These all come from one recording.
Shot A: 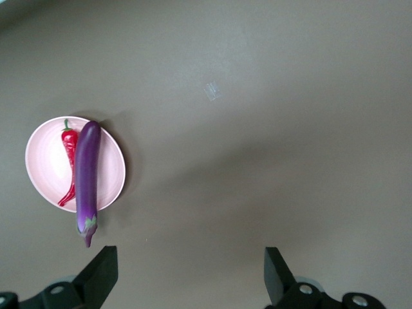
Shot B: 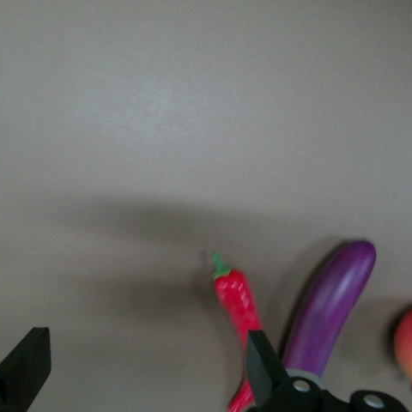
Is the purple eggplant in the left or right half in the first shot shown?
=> Left
